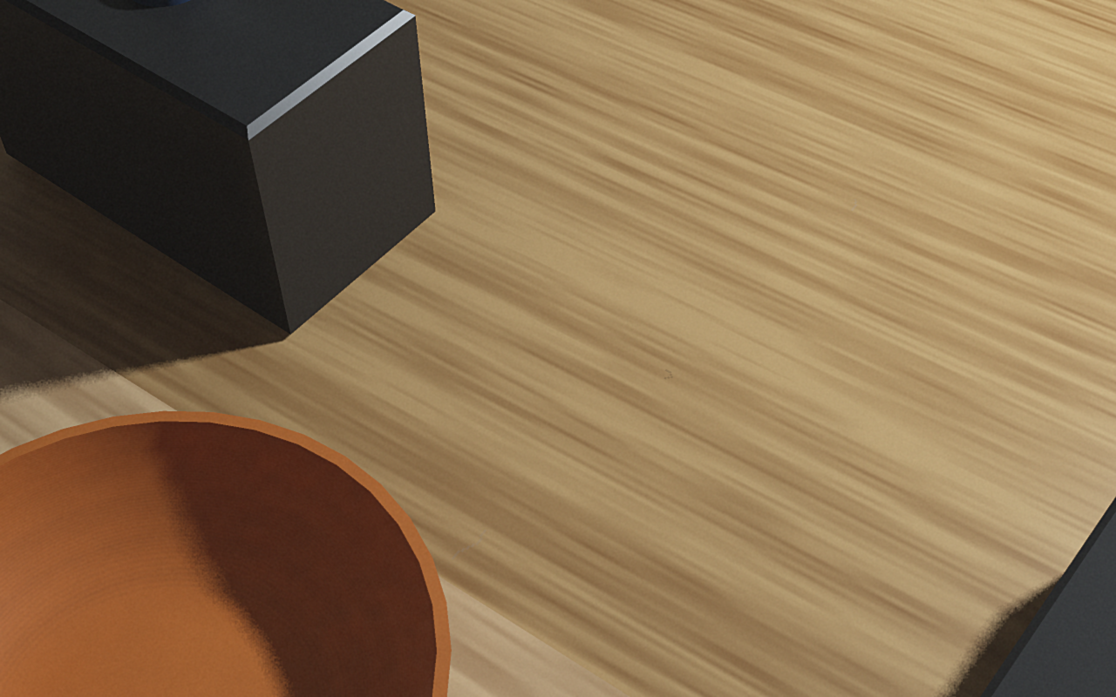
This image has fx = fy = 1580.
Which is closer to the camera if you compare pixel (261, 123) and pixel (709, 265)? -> pixel (261, 123)
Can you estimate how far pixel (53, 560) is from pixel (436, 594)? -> 9.6 cm
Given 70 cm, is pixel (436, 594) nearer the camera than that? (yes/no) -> yes
